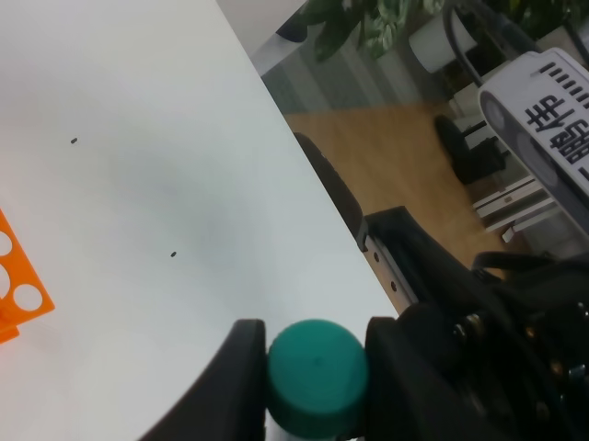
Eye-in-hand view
**Does the point at (144,127) appear closer to the camera than the point at (236,146) in this picture?
A: No
B: Yes**
B

**depth check: the point at (265,141) vs the point at (27,220), which is farther
A: the point at (27,220)
B: the point at (265,141)**
B

**More than 200 millimetres between the camera and the point at (284,386)?
A: No
B: Yes**
A

**Of the point at (514,223) and the point at (246,334), which one is farther from the camera?
A: the point at (246,334)
B: the point at (514,223)**
B

